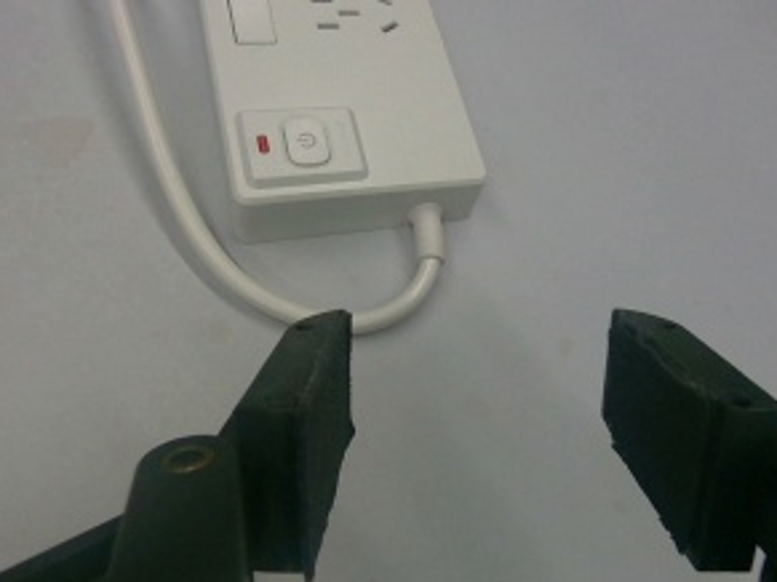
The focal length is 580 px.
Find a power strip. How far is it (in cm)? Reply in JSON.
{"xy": [351, 145], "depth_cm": 19.0}
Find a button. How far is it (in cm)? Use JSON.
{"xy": [308, 140], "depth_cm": 18.6}
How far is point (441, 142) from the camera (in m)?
0.20
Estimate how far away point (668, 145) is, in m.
0.26
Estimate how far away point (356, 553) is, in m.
0.17
